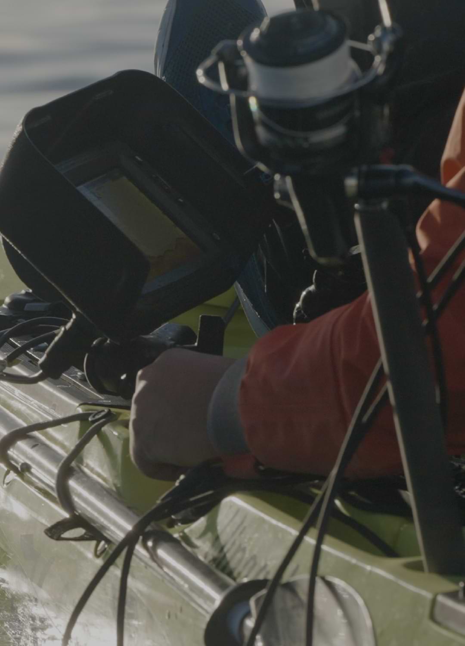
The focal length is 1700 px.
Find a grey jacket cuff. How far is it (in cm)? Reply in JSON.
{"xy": [227, 413], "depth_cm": 117.9}
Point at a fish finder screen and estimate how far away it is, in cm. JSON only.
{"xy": [141, 222], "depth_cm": 138.2}
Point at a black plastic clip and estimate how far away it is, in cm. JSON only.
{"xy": [73, 525], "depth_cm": 131.2}
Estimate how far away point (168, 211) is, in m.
1.384
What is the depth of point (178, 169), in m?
1.392
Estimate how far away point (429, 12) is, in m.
1.283
